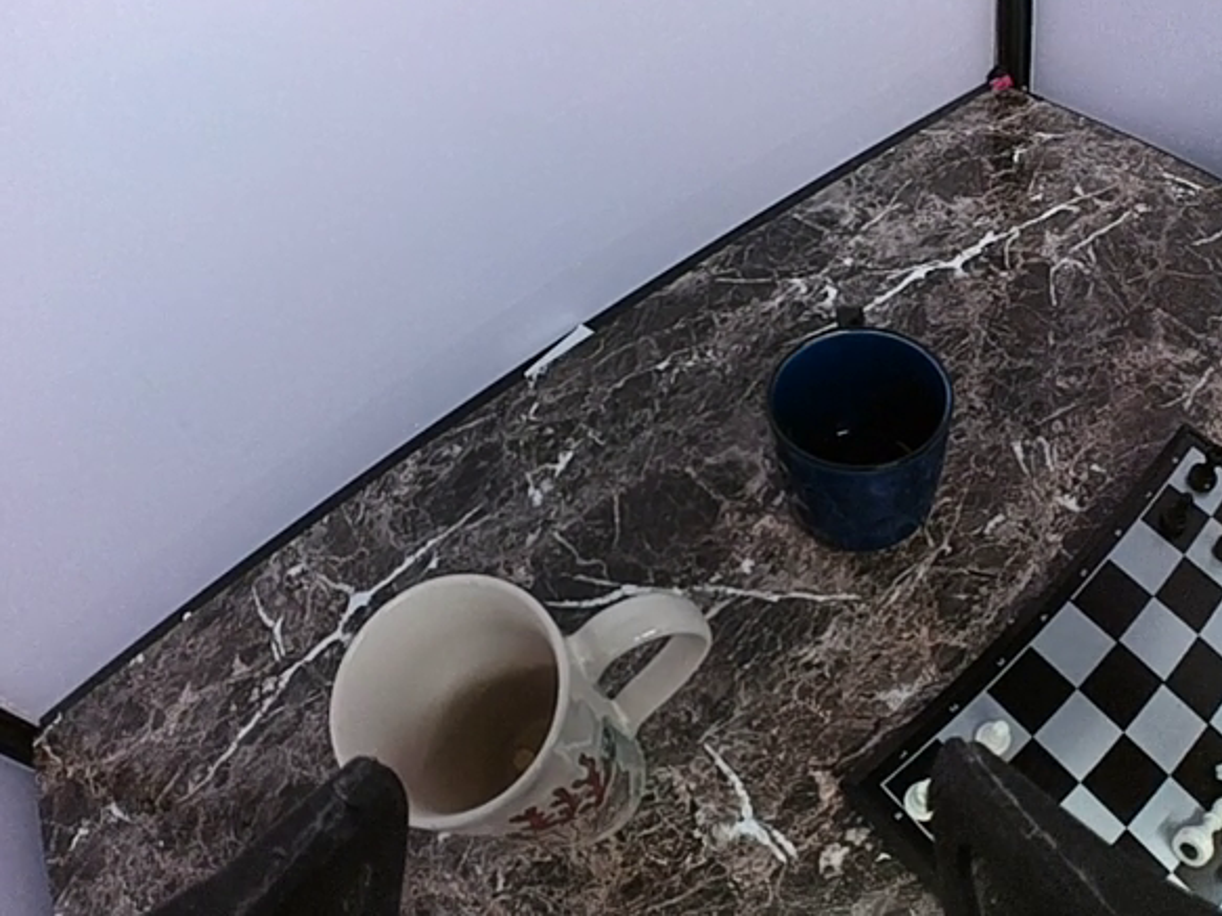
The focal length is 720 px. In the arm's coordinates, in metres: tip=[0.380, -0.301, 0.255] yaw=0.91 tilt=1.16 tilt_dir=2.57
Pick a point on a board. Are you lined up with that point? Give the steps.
Board: at (1147, 659)
Going straight down, the gripper lands at: (784, 894)
Offset right in the image: about 0.184 m
Offset up in the image: about 0.073 m
Image right, in the arm's axes = (cos(yaw), sin(yaw)) = (cos(0.91), sin(0.91)) = (0.614, 0.790)
Image up, in the arm's axes = (-sin(yaw), cos(yaw)) = (-0.790, 0.614)
Move = offset right * image right + offset up * image up = 0.184 * (0.614, 0.790) + 0.073 * (-0.790, 0.614) = (0.055, 0.190) m
Target = tip + move = (0.380, -0.301) + (0.055, 0.190) = (0.435, -0.111) m
Length of the move = sqrt(0.055^2 + 0.190^2) = 0.198 m
Lined up (within 0.02 m)? 0.198 >= 0.02, so no
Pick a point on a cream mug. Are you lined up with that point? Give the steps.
Cream mug: at (464, 690)
Going straight down, the gripper lands at: (784, 894)
Offset right in the image: about -0.123 m
Offset up in the image: about 0.083 m
Image right, in the arm's axes = (cos(yaw), sin(yaw)) = (cos(0.91), sin(0.91)) = (0.614, 0.790)
Image up, in the arm's axes = (-sin(yaw), cos(yaw)) = (-0.790, 0.614)
Move = offset right * image right + offset up * image up = -0.123 * (0.614, 0.790) + 0.083 * (-0.790, 0.614) = (-0.141, -0.046) m
Target = tip + move = (0.380, -0.301) + (-0.141, -0.046) = (0.239, -0.347) m
Length of the move = sqrt((-0.141)^2 + (-0.046)^2) = 0.148 m
Lined up (within 0.02 m)? 0.148 >= 0.02, so no
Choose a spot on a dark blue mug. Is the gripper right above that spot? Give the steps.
Dark blue mug: at (860, 397)
Going straight down, the gripper lands at: (784, 894)
Offset right in the image: about 0.068 m
Offset up in the image: about 0.237 m
Image right, in the arm's axes = (cos(yaw), sin(yaw)) = (cos(0.91), sin(0.91)) = (0.614, 0.790)
Image up, in the arm's axes = (-sin(yaw), cos(yaw)) = (-0.790, 0.614)
Move = offset right * image right + offset up * image up = 0.068 * (0.614, 0.790) + 0.237 * (-0.790, 0.614) = (-0.145, 0.199) m
Target = tip + move = (0.380, -0.301) + (-0.145, 0.199) = (0.235, -0.102) m
Length of the move = sqrt((-0.145)^2 + 0.199^2) = 0.246 m
Lined up (within 0.02 m)? 0.246 >= 0.02, so no
